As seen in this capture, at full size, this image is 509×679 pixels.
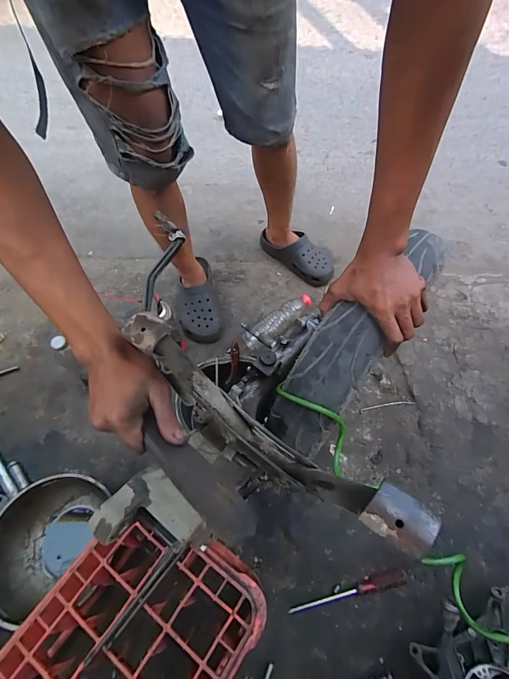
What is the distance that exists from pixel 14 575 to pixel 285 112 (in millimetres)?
1039

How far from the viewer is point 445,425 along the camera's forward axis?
0.824 meters

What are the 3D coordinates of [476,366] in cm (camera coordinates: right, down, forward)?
(58.9, 7.1, 90.5)

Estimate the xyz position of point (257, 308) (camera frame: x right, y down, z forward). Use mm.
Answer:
(9, -91, 1002)

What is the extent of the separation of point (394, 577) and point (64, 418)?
0.823 m

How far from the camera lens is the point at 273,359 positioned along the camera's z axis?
1.730 ft

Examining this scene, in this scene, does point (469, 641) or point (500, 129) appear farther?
point (500, 129)

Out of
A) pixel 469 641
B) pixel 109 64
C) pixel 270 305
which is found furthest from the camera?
pixel 270 305

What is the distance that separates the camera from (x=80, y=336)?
344mm

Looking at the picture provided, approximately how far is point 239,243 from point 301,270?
0.241 m

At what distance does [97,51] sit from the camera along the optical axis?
1.443 feet

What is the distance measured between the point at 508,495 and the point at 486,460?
0.252 feet

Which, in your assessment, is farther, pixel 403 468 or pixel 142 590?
pixel 403 468

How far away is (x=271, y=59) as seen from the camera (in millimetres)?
548

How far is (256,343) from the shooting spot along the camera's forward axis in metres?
0.914

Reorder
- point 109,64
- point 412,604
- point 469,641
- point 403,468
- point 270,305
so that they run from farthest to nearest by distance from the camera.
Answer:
point 270,305 > point 403,468 > point 412,604 > point 469,641 > point 109,64

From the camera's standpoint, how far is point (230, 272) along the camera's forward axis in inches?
42.21

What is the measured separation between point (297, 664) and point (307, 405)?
0.520 m

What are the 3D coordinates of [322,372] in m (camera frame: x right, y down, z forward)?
(0.089, 0.043, 0.449)

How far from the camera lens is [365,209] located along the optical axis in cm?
119.3

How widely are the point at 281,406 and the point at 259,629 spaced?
0.988 feet

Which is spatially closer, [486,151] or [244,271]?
[244,271]

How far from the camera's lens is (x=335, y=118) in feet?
4.904
